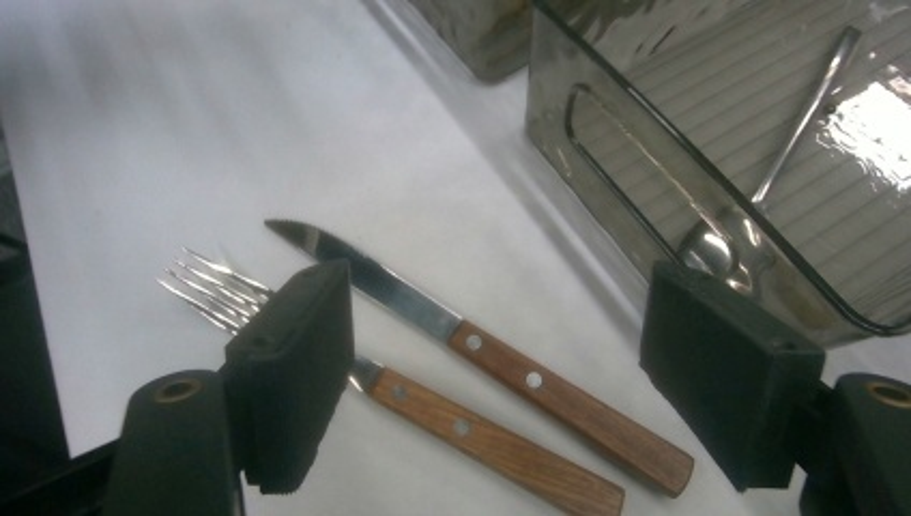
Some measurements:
<question>Wider than 3 centimeters? I mean the knife handle @ x=658, y=463.</question>
<answer>No</answer>
<question>How much length does the knife handle @ x=658, y=463 have?</question>
<answer>Probably 9.7 centimeters.</answer>
<question>How far apart, point to point, are the fork @ x=226, y=295 and the knife handle @ x=658, y=463?</question>
<answer>They're about 18.9 centimeters apart.</answer>
<question>Give the depth of the fork relative to the camera.</question>
<answer>Its depth is about 21.0 centimeters.</answer>
